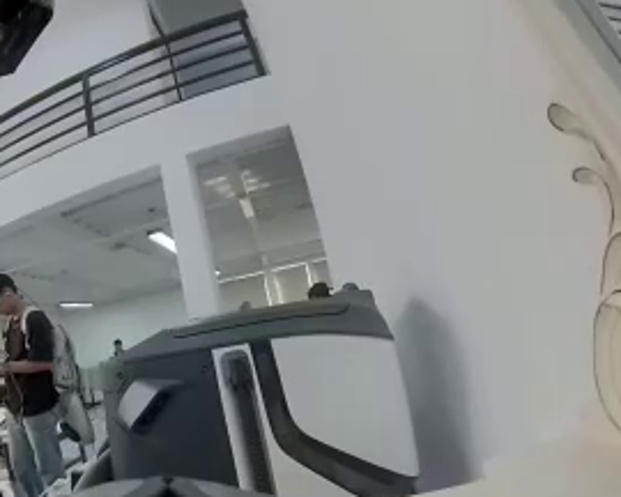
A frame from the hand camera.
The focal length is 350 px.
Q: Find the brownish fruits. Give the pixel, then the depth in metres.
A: Not in this picture.
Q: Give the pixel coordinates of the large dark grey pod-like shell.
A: (x=256, y=387)
